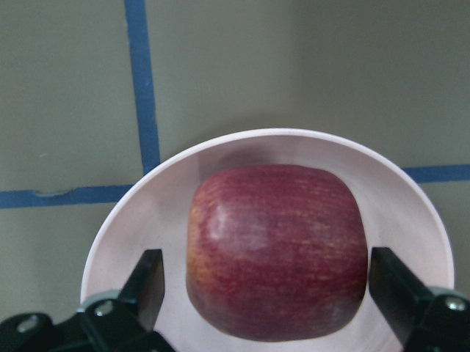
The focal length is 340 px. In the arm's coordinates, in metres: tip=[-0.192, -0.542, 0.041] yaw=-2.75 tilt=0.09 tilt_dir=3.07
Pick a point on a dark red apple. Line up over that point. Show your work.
Dark red apple: pixel (276, 273)
Going straight down, the gripper lands at: (265, 257)
Offset right in the image ~ -0.002 m
Offset up in the image ~ 0.016 m, after correcting for the viewing angle (in raw pixels, the point is below the landing spot)
Image right, in the arm's axes = (cos(yaw), sin(yaw)) = (cos(-2.75), sin(-2.75)) = (-0.924, -0.382)
Image up, in the arm's axes = (-sin(yaw), cos(yaw)) = (0.382, -0.924)
Move = offset right * image right + offset up * image up = -0.002 * (-0.924, -0.382) + 0.016 * (0.382, -0.924) = (0.008, -0.014) m
Goal = tip + move = (-0.192, -0.542) + (0.008, -0.014) = (-0.184, -0.556) m
Distance to move = sqrt(0.008**2 + (-0.014)**2) = 0.016 m
Lined up already (within 0.02 m)? 0.016 < 0.02, so yes
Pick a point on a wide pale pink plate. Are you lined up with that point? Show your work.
Wide pale pink plate: pixel (149, 219)
Going straight down, the gripper lands at: (265, 257)
Offset right in the image ~ -0.058 m
Offset up in the image ~ 0.012 m
Image right, in the arm's axes = (cos(yaw), sin(yaw)) = (cos(-2.75), sin(-2.75)) = (-0.924, -0.382)
Image up, in the arm's axes = (-sin(yaw), cos(yaw)) = (0.382, -0.924)
Move = offset right * image right + offset up * image up = -0.058 * (-0.924, -0.382) + 0.012 * (0.382, -0.924) = (0.058, 0.011) m
Goal = tip + move = (-0.192, -0.542) + (0.058, 0.011) = (-0.134, -0.531) m
Distance to move = sqrt(0.058**2 + 0.011**2) = 0.059 m
Lined up (within 0.02 m)? 0.059 >= 0.02, so no
